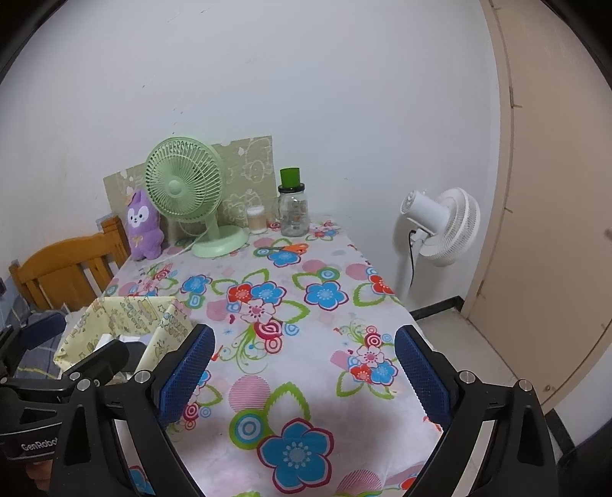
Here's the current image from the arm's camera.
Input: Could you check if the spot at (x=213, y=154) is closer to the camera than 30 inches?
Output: Yes.
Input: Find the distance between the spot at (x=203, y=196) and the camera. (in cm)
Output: 47.9 centimeters.
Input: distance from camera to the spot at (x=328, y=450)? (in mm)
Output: 198 millimeters.
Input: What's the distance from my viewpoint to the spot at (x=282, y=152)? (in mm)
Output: 667 millimeters.
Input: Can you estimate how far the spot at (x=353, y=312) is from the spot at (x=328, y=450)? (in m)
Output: 0.234 meters.
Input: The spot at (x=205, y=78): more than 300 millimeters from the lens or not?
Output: Yes.
